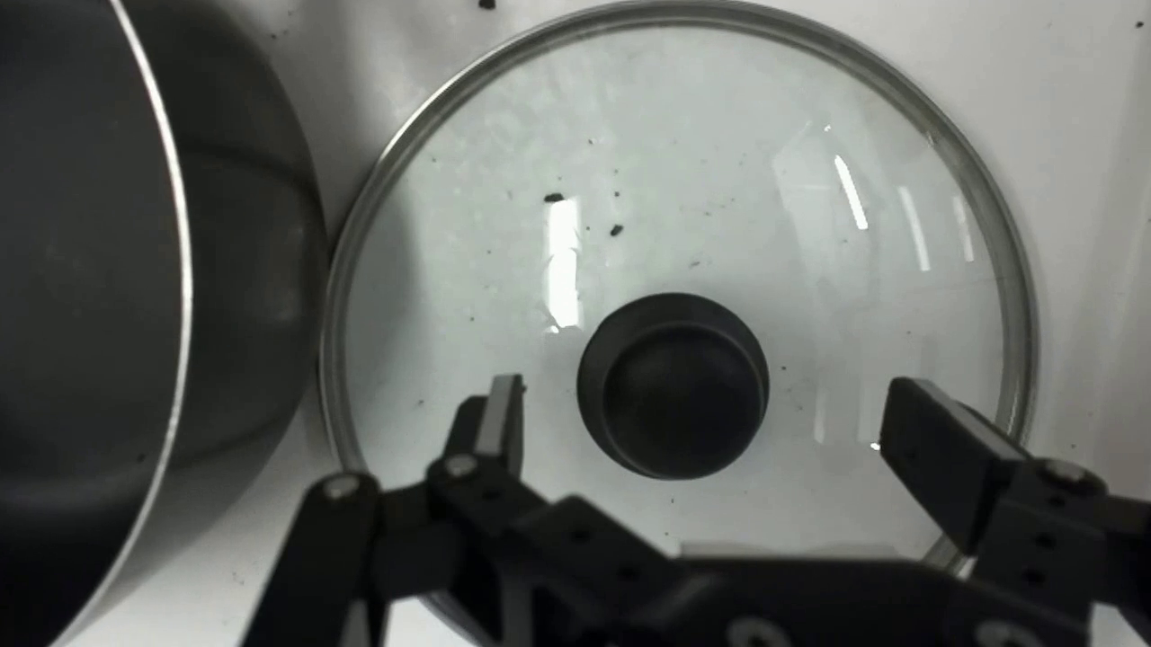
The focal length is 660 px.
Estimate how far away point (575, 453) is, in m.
0.25
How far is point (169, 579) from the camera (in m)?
0.26
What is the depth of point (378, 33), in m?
0.23
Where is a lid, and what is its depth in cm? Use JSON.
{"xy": [681, 223], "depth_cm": 23.5}
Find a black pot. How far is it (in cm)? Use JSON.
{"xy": [165, 245], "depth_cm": 24.7}
